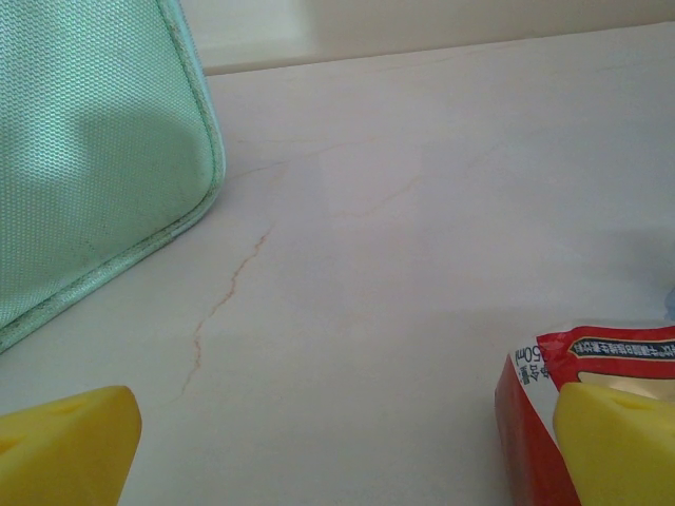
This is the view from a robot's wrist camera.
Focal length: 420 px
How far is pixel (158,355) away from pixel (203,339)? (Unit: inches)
I get 0.8 inches.
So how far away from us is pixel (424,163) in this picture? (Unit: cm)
Close to 26.3 centimetres.
